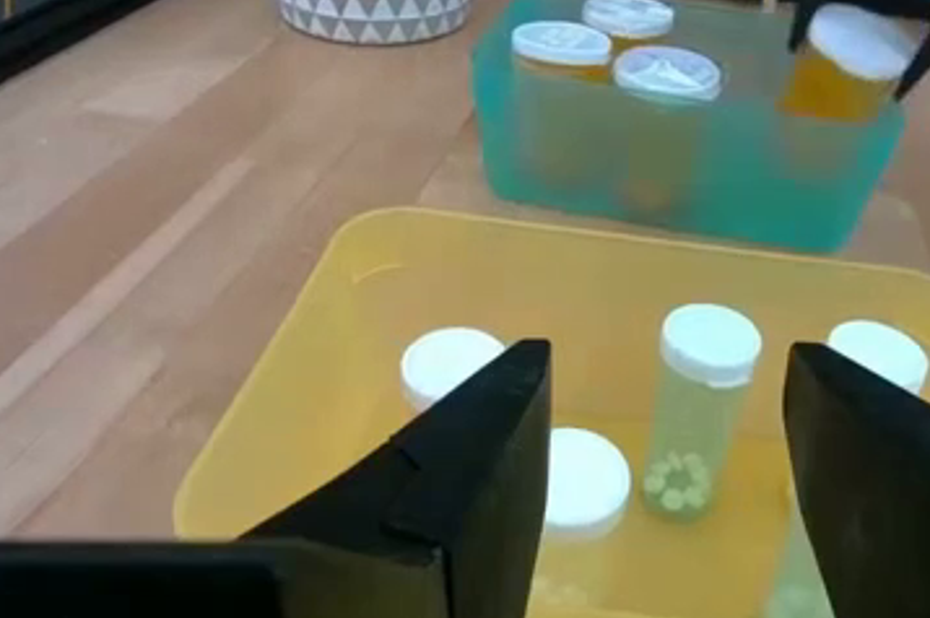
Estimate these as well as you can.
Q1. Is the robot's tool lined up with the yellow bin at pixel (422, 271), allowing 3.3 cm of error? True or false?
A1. False

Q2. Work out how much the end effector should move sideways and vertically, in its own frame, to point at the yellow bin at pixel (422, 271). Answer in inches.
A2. 2.5 in to the left, 1.7 in down

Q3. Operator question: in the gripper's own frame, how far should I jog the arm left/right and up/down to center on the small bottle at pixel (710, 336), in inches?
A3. 0.8 in to the right, 1.8 in down

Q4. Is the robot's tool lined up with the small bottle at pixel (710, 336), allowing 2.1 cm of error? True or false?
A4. False

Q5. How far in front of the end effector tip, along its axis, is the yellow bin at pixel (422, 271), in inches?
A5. 5.8 in

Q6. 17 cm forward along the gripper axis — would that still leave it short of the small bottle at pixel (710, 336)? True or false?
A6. False

